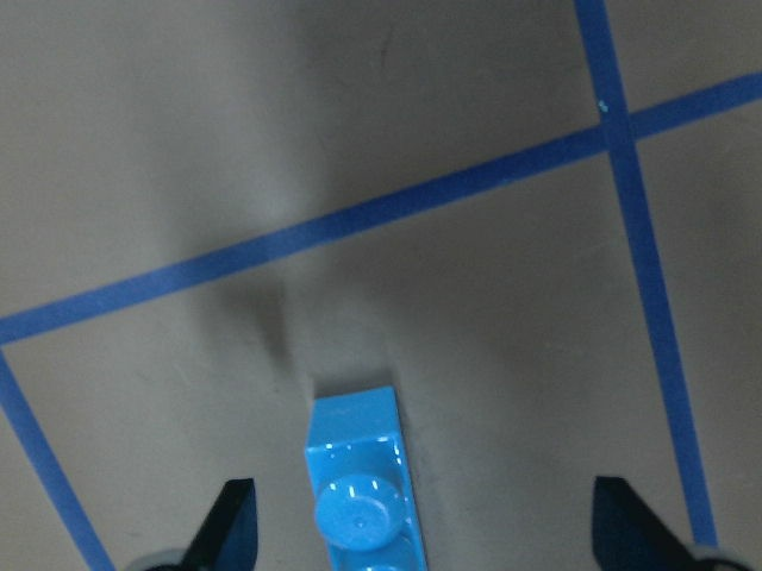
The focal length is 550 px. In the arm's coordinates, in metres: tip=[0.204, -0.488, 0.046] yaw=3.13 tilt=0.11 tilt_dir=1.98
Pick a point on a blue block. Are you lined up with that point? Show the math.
Blue block: pixel (366, 520)
Going straight down, the gripper lands at: (411, 410)
Error right in the image ≈ -0.019 m
Error up in the image ≈ -0.015 m
Image right, in the arm's axes = (cos(yaw), sin(yaw)) = (cos(3.13), sin(3.13)) = (-1.000, 0.012)
Image up, in the arm's axes = (-sin(yaw), cos(yaw)) = (-0.012, -1.000)
Move = error right · image right + error up · image up = -0.019 · (-1.000, 0.012) + (-0.015) · (-0.012, -1.000) = (0.019, 0.015) m
Target = tip + move = (0.204, -0.488) + (0.019, 0.015) = (0.223, -0.473) m
Distance to move = √(0.019² + 0.015²) = 0.024 m
Lined up (within 0.02 m)? 0.024 ≥ 0.02, so no
